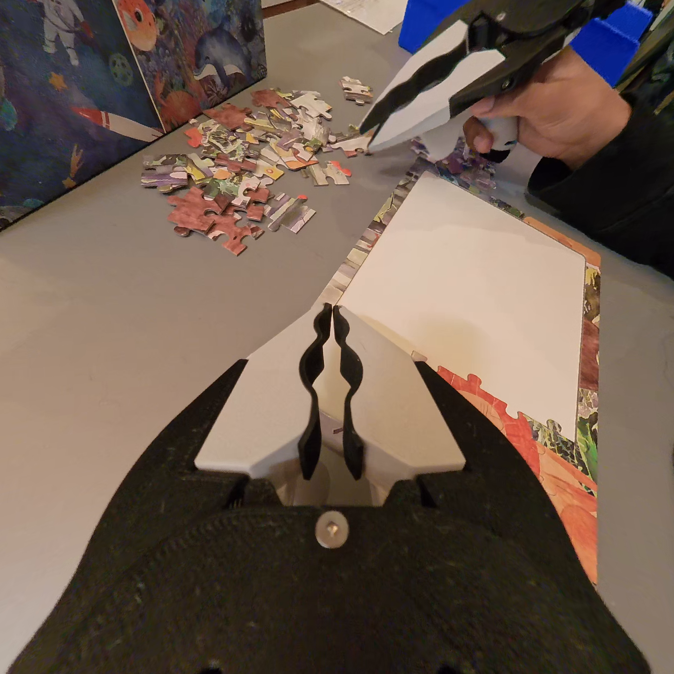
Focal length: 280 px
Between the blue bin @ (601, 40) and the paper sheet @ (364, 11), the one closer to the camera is the blue bin.
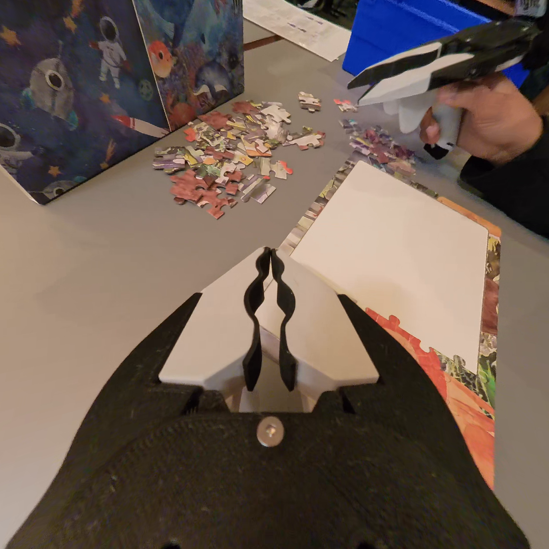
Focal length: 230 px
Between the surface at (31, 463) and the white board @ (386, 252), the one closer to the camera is the surface at (31, 463).
